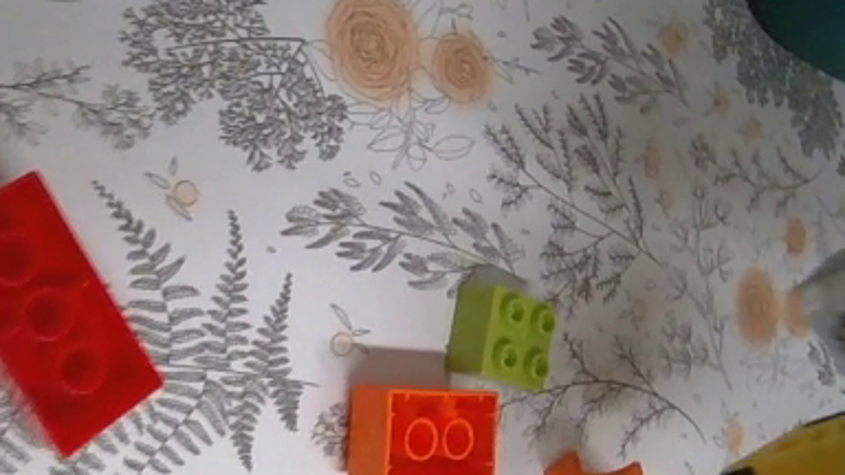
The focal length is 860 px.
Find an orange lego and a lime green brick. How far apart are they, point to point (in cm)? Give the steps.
Orange lego: at (412, 438), depth ≈ 27.3 cm
Lime green brick: at (500, 330), depth ≈ 29.8 cm
Gap in the image plane ≈ 4.6 cm
Depth gap = 29.8 − 27.3 = 2.5 cm
Distance = √(gap in the image plane² + depth gap²) = √(4.6² + 2.5²) = 5.2 cm
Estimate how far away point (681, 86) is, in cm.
40.2
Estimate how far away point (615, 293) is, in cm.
36.5
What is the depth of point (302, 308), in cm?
27.5
